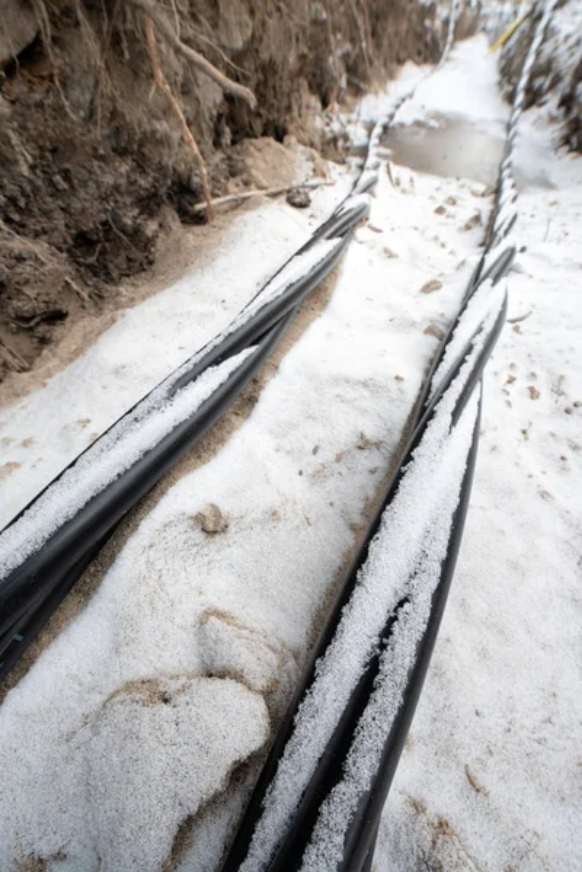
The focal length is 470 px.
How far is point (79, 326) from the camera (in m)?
0.725
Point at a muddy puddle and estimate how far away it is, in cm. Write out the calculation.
Location: (456, 151)
Endpoints: (387, 134), (549, 179)
Size in the image = sqrt((549 - 387)^2 + (179 - 134)^2) = 168 px
True size: about 58.5 cm
Depth = focal length * true size / size in the image = 470 * 58.5 / 168 = 163.7 cm
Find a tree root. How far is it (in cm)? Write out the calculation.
Location: (178, 112)
Endpoints: (144, 13), (211, 217)
Size in the image = sqrt((211 - 144)^2 + (217 - 13)^2) = 215 px
True size: about 32.5 cm
Depth = focal length * true size / size in the image = 470 * 32.5 / 215 = 71.0 cm
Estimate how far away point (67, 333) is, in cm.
71.6
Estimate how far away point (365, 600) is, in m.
0.402
